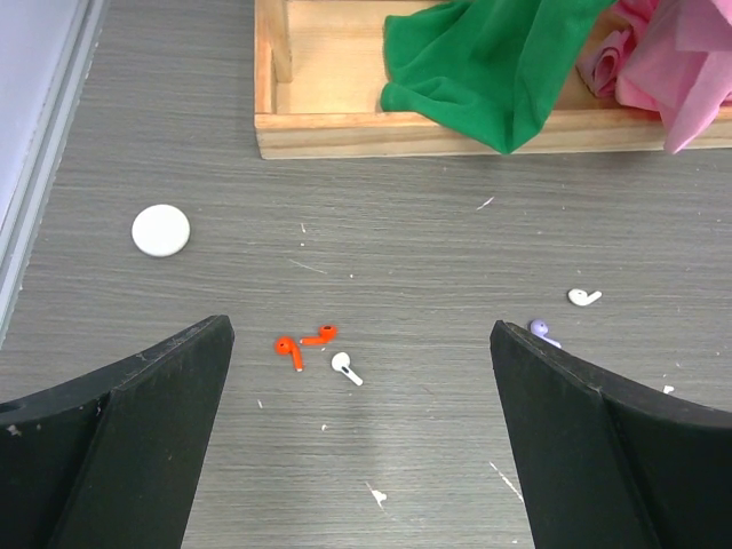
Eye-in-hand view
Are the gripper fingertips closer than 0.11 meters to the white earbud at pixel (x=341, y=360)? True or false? false
